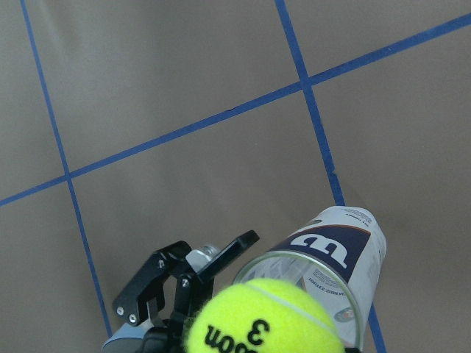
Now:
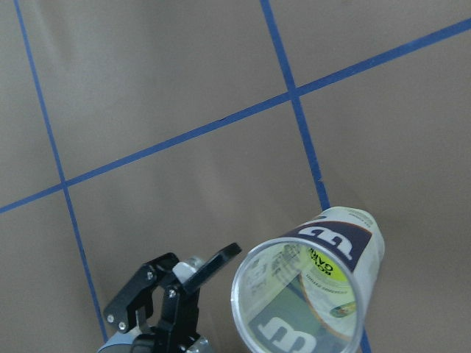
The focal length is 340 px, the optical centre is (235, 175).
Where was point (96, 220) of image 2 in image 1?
[102, 213]
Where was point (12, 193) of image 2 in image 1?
[14, 185]
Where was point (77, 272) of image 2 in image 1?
[81, 266]
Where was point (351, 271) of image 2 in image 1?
moved
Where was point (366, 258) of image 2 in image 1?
moved
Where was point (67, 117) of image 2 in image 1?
[72, 106]
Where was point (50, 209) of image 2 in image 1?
[53, 202]
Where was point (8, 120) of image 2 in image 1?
[10, 110]
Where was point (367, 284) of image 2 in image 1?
moved
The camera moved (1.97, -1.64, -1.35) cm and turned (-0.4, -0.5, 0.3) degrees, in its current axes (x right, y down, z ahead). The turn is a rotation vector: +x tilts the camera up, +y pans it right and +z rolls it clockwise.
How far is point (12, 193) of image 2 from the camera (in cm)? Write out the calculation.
Match in image 1: (14, 185)
Lens distortion: small
Without the rotation = (14, 185) rotated by (0.4, 0.5, -0.3) degrees = (18, 184)
Shift in y = 184 - 193 = -9 px, too small to triangulate
Depth by eye ≈ 60.9 cm
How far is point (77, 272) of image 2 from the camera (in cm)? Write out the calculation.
Match in image 1: (81, 266)
Lens distortion: small
Without the rotation = (81, 266) rotated by (0.4, 0.5, -0.3) degrees = (85, 264)
Shift in x = 85 - 77 = 8 px, too small to triangulate
Depth by eye ≈ 56.2 cm
